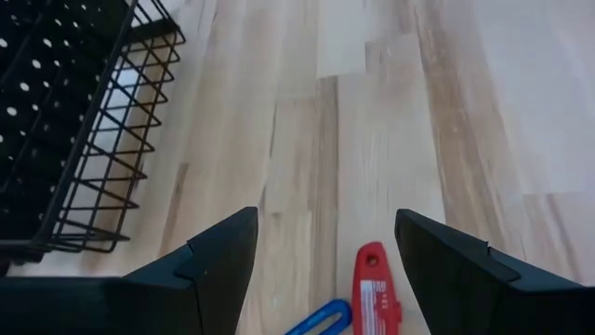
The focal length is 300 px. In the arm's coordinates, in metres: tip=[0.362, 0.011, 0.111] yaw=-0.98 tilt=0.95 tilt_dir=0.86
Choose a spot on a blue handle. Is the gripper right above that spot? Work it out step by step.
Blue handle: pixel (337, 306)
Going straight down, the gripper lands at: (367, 272)
Offset right in the picture ≈ -0.022 m
Offset up in the picture ≈ -0.015 m
Picture right, in the arm's axes = (cos(yaw), sin(yaw)) = (cos(-0.98), sin(-0.98)) = (0.557, -0.830)
Picture up, in the arm's axes = (-sin(yaw), cos(yaw)) = (0.830, 0.557)
Move = offset right × picture right + offset up × picture up = -0.022 × (0.557, -0.830) + (-0.015) × (0.830, 0.557) = (-0.025, 0.010) m
Goal = tip + move = (0.362, 0.011) + (-0.025, 0.010) = (0.337, 0.021) m
Distance to move = √((-0.025)² + 0.010²) = 0.027 m
Lined up (within 0.02 m)? 0.027 ≥ 0.02, so no
